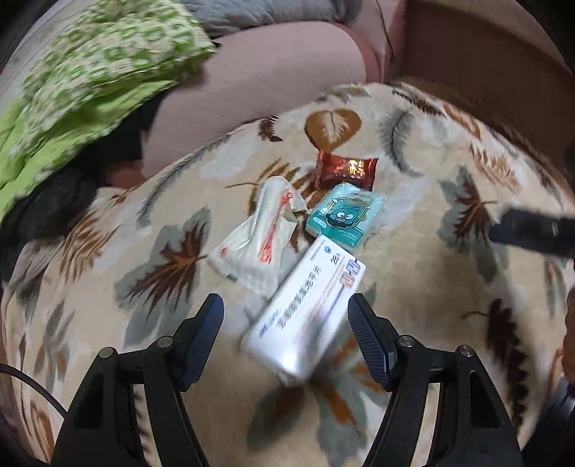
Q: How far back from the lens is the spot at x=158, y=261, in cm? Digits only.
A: 22.1
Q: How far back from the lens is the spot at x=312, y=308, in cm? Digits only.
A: 15.0
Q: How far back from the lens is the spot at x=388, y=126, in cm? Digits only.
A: 32.7
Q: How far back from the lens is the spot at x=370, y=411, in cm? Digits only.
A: 12.0
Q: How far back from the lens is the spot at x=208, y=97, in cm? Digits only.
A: 33.4
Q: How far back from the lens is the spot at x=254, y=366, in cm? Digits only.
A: 15.1
